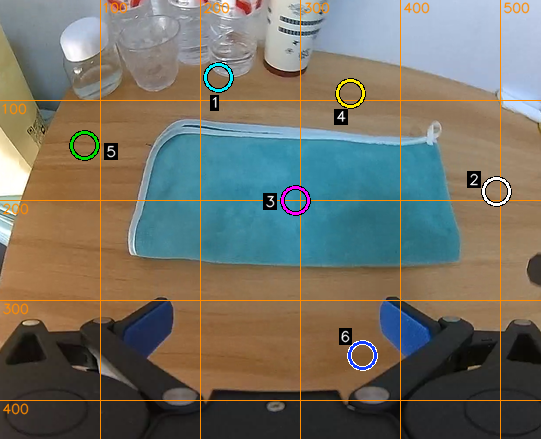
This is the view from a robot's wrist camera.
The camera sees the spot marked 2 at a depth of thirty-eight centimetres.
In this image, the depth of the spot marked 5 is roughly thirty-five centimetres.
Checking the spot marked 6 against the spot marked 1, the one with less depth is the spot marked 6.
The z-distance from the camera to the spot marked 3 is thirty-five centimetres.
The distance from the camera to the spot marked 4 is forty-two centimetres.
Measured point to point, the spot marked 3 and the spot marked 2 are thirty centimetres apart.
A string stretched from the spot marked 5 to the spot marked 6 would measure thirty-nine centimetres.
